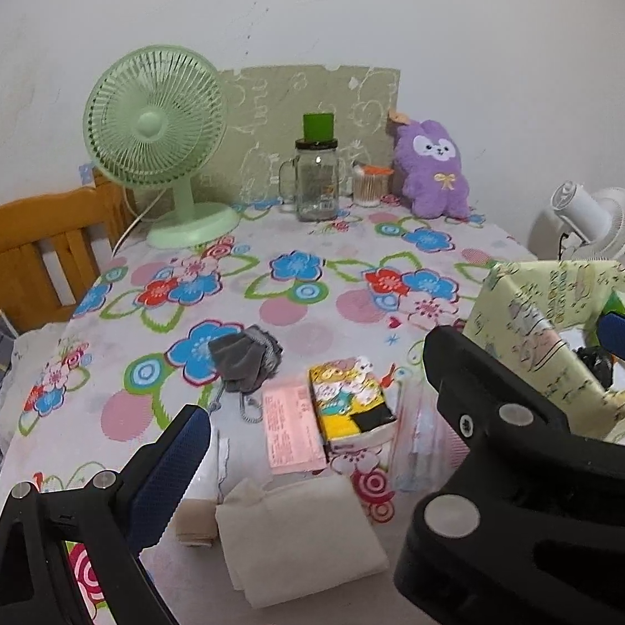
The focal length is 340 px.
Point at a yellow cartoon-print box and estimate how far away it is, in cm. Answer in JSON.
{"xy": [355, 416], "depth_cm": 23.4}
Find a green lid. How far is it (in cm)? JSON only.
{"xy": [318, 123], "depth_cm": 48.6}
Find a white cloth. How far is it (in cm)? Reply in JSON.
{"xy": [300, 539], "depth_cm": 16.7}
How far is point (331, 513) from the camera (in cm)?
18.2
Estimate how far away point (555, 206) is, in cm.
69.0
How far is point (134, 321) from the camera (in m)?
0.35
